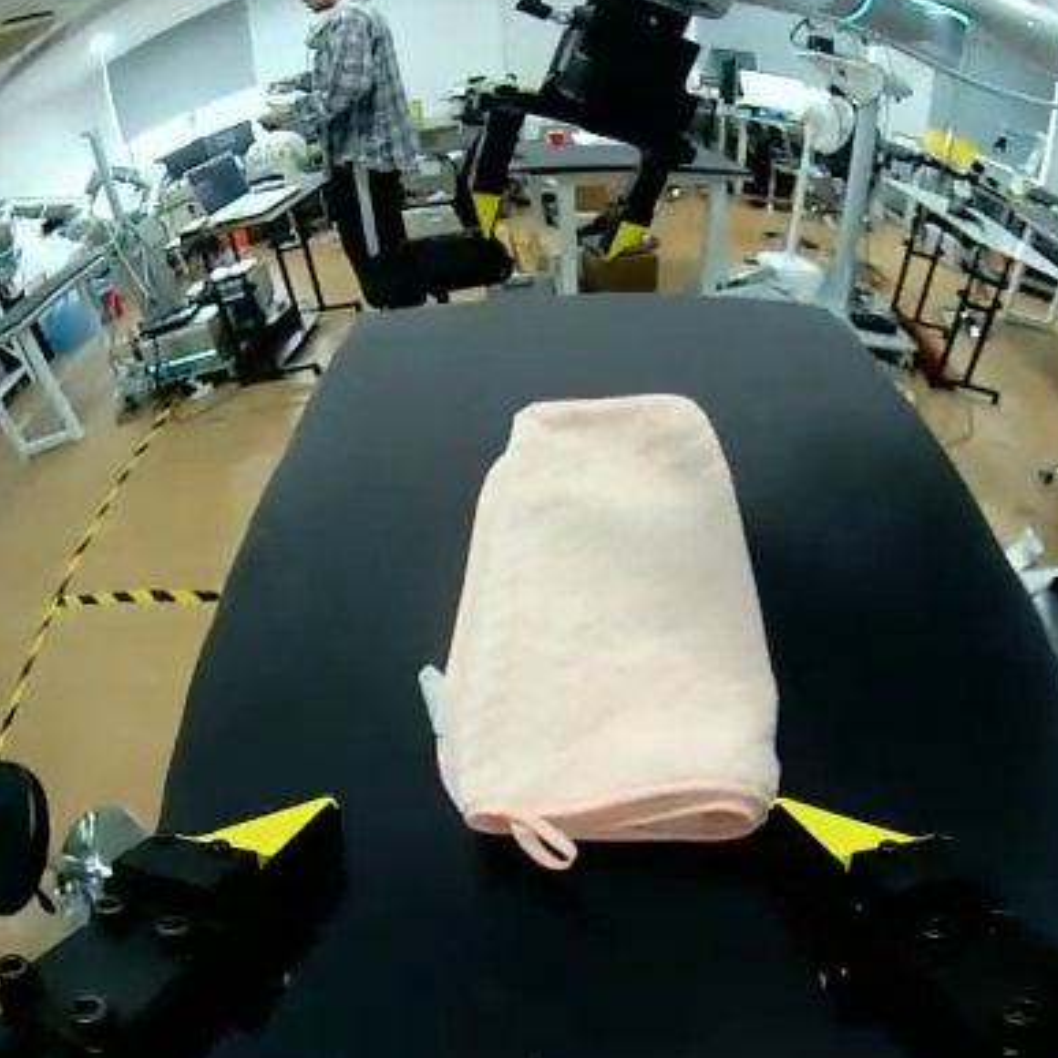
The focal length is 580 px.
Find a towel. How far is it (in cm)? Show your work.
Location: (608, 608)
Edges: (449, 652), (759, 600)
Size in the image = sqrt((759 - 449)**2 + (652 - 600)**2) = 314 px
Physical size ~ 19.4 cm
Distance from the camera = focal length * physical size / size in the image = 580 * 19.4 / 314 = 35.8 cm
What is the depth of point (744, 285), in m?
2.088
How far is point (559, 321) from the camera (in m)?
0.650
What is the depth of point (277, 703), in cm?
35.2
